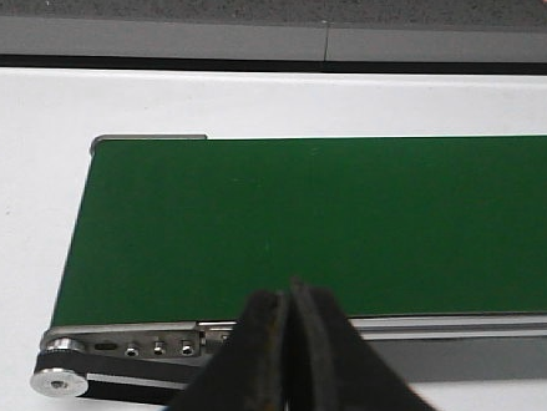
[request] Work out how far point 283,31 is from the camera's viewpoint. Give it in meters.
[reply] approximately 0.583 meters
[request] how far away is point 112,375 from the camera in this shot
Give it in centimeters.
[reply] approximately 31.6 centimeters
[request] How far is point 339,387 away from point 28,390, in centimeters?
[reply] approximately 34.7 centimeters
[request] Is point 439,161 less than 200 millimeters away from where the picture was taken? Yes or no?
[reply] no
